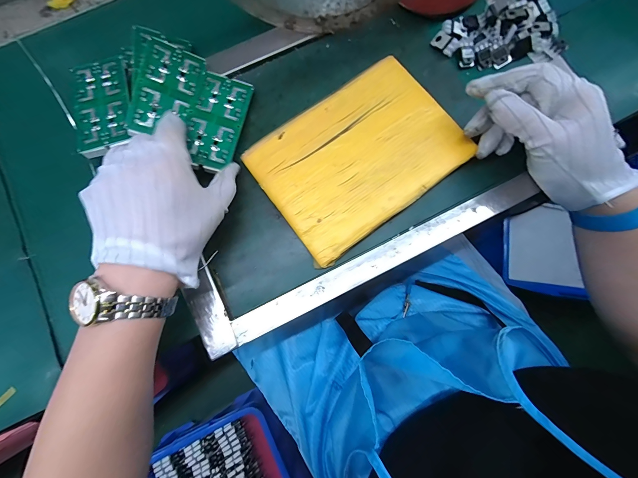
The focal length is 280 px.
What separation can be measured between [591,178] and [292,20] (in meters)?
0.320

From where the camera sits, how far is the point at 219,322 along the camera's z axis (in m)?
0.254

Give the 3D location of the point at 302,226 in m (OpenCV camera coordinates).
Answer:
(-0.016, -0.012, 0.264)

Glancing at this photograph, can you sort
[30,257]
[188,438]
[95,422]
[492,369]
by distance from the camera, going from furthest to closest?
[188,438] > [30,257] > [492,369] > [95,422]

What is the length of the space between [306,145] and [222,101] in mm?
103

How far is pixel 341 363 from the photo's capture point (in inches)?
16.32

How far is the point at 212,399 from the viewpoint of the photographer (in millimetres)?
1049

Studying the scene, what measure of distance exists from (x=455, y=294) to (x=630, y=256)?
0.697 feet

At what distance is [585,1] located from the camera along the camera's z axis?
0.297 metres

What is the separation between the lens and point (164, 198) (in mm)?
199

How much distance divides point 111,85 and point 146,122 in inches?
2.71

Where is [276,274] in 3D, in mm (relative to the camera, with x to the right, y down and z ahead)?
(-41, 34, 268)

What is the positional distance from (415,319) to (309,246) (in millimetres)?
239

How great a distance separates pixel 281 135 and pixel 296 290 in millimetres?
157

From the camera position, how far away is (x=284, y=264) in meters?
0.269

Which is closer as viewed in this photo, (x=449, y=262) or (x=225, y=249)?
(x=225, y=249)

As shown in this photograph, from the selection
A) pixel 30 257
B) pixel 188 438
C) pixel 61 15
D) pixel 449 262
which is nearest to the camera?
pixel 30 257

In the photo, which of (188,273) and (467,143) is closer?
(188,273)

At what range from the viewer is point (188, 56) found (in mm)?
291

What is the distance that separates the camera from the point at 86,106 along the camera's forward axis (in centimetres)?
27.6

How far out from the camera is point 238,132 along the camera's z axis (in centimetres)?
28.5

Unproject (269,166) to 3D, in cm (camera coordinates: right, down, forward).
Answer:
(-4.9, -7.2, 27.4)

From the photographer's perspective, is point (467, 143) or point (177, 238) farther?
point (467, 143)
